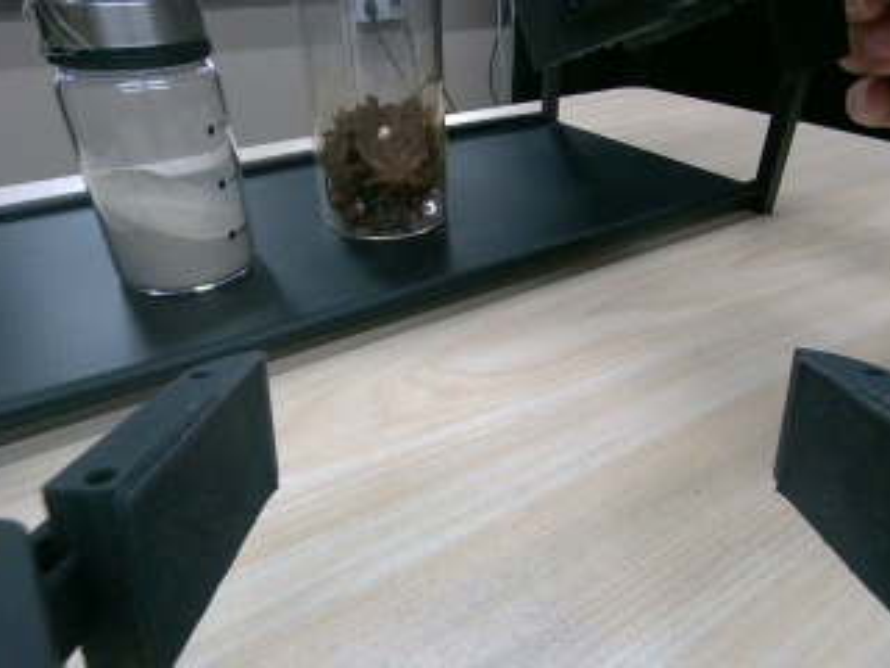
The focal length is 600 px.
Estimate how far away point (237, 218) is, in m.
0.252
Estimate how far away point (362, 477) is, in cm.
17.5
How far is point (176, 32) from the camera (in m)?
0.208
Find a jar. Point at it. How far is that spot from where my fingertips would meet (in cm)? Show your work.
Where the fingertips would meet: pixel (532, 369), depth: about 11.2 cm
Jar: pixel (129, 48), depth: about 20.0 cm
Forward = object depth - fingertip depth = 20.0 - 11.2 = 8.8 cm
Right of the fingertips: about -12.7 cm
Down from the fingertips: about -10.2 cm
Straight-line distance = sqrt(forward^2 + right^2 + down^2) = sqrt(8.8^2 + (-12.7)^2 + (-10.2)^2) = 18.5 cm
